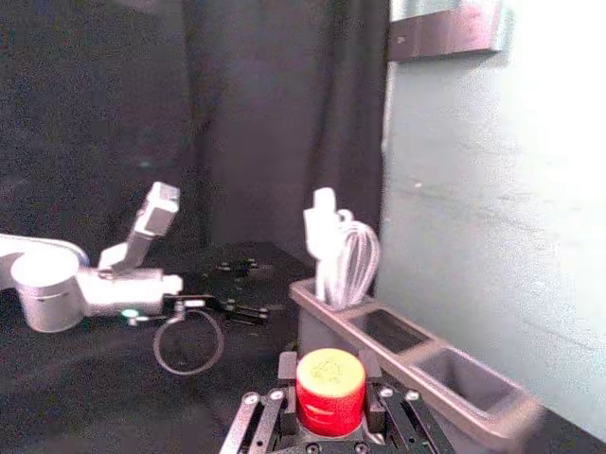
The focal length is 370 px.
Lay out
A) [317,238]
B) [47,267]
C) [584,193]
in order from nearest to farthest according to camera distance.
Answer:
[317,238] → [47,267] → [584,193]

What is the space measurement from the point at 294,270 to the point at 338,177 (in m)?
0.309

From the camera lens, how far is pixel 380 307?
0.368m

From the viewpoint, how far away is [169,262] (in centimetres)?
87.0

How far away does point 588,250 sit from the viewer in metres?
0.663

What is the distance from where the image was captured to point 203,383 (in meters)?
0.475

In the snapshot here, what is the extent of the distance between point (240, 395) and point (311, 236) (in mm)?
232

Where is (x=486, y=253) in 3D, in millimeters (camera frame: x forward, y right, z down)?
(821, 407, 56)

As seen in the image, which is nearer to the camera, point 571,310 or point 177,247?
point 571,310

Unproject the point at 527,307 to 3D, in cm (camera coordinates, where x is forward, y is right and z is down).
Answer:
(76.2, 46.5, 16.5)

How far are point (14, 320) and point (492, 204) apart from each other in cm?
91.4

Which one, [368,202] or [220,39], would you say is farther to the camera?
[368,202]

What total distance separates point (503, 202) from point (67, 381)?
2.692ft

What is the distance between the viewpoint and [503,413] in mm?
238

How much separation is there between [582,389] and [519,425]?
64.1 cm

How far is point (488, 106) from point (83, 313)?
2.657 ft

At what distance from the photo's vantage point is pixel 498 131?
2.501 ft

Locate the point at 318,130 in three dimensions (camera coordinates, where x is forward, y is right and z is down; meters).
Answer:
(0.959, 0.042, -0.252)

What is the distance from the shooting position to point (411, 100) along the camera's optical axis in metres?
0.925

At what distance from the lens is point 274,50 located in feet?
2.826

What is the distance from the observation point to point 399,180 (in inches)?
39.09

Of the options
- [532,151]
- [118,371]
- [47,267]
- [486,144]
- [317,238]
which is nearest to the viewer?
[317,238]

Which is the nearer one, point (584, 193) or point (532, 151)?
point (584, 193)
